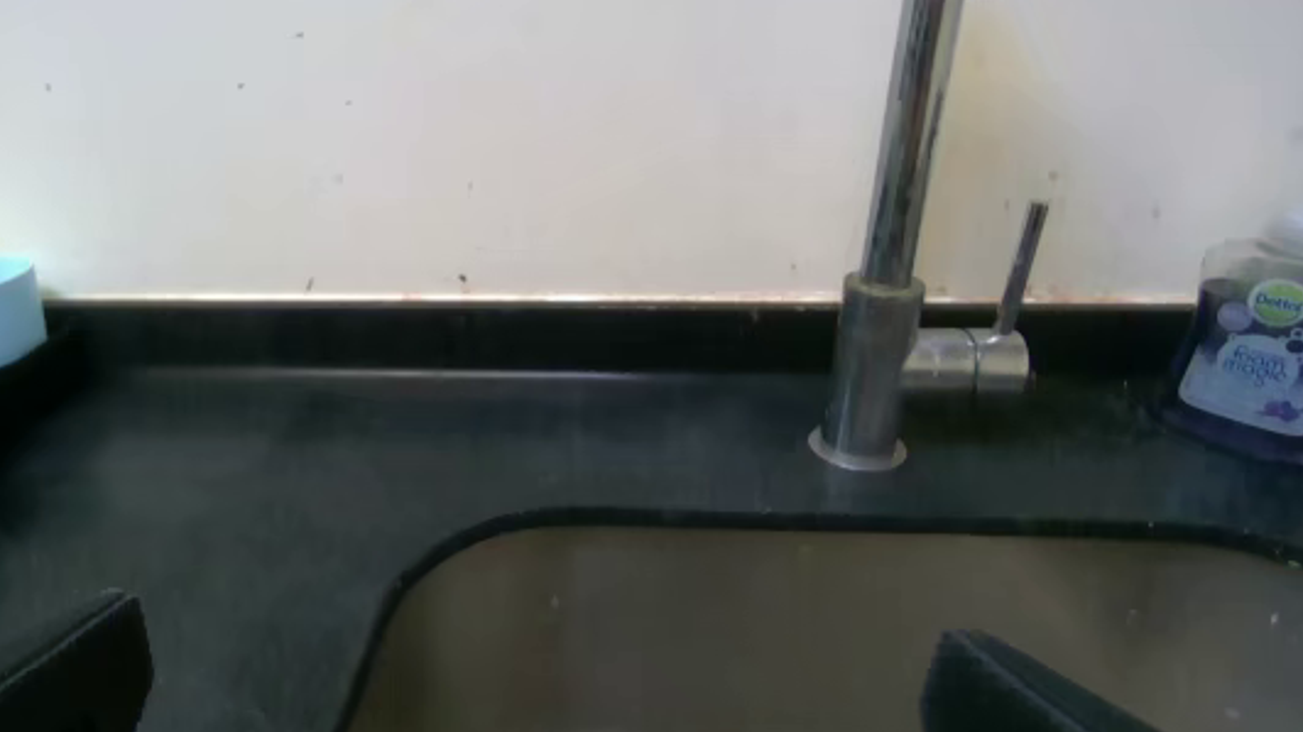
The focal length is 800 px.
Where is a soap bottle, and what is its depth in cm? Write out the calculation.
Location: (1252, 353)
Opposite edges: (1245, 241), (1245, 451)
Apparent span = 451 - 241 = 210 px
Real span ~ 11.0 cm
Depth = focal length * real span / apparent span = 800 * 11.0 / 210 = 41.9 cm
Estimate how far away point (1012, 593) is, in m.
0.364
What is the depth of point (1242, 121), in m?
0.434
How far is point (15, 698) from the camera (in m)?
0.074
